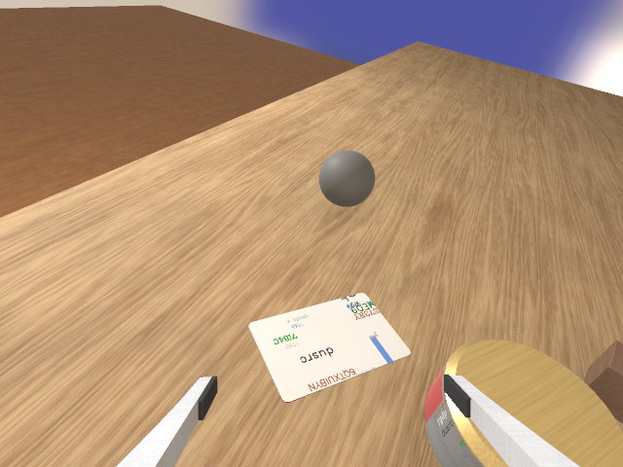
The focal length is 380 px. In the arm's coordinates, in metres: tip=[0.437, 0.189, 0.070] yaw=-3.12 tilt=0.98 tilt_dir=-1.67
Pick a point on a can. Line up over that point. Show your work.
Can: pixel (528, 400)
Where the gripper would land if it went straight down: (309, 441)
Error right in the image ≈ 0.097 m
Error up in the image ≈ 0.010 m
Image right, in the arm's axes = (cos(yaw), sin(yaw)) = (cos(-3.12), sin(-3.12)) = (-1.000, -0.022)
Image up, in the arm's axes = (-sin(yaw), cos(yaw)) = (0.022, -1.000)
Move = error right * image right + error up * image up = 0.097 * (-1.000, -0.022) + 0.010 * (0.022, -1.000) = (-0.097, -0.012) m
Target = tip + move = (0.437, 0.189) + (-0.097, -0.012) = (0.340, 0.177) m
Length of the move = sqrt((-0.097)^2 + (-0.012)^2) = 0.098 m
Already lined up (within 0.02 m)? 0.098 >= 0.02, so no
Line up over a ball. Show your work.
Ball: pixel (347, 178)
Where the gripper would land if it went straight down: (309, 441)
Error right in the image ≈ 0.027 m
Error up in the image ≈ 0.199 m
Image right, in the arm's axes = (cos(yaw), sin(yaw)) = (cos(-3.12), sin(-3.12)) = (-1.000, -0.022)
Image up, in the arm's axes = (-sin(yaw), cos(yaw)) = (0.022, -1.000)
Move = error right * image right + error up * image up = 0.027 * (-1.000, -0.022) + 0.199 * (0.022, -1.000) = (-0.023, -0.200) m
Target = tip + move = (0.437, 0.189) + (-0.023, -0.200) = (0.414, -0.011) m
Length of the move = sqrt((-0.023)^2 + (-0.200)^2) = 0.201 m
Already lined up (within 0.02 m)? 0.201 >= 0.02, so no
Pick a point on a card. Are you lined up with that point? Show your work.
Card: pixel (325, 344)
Where the gripper would land if it went straight down: (309, 441)
Error right in the image ≈ 0.010 m
Error up in the image ≈ 0.056 m
Image right, in the arm's axes = (cos(yaw), sin(yaw)) = (cos(-3.12), sin(-3.12)) = (-1.000, -0.022)
Image up, in the arm's axes = (-sin(yaw), cos(yaw)) = (0.022, -1.000)
Move = error right * image right + error up * image up = 0.010 * (-1.000, -0.022) + 0.056 * (0.022, -1.000) = (-0.009, -0.056) m
Target = tip + move = (0.437, 0.189) + (-0.009, -0.056) = (0.428, 0.133) m
Length of the move = sqrt((-0.009)^2 + (-0.056)^2) = 0.057 m
Lined up (within 0.02 m)? 0.057 >= 0.02, so no
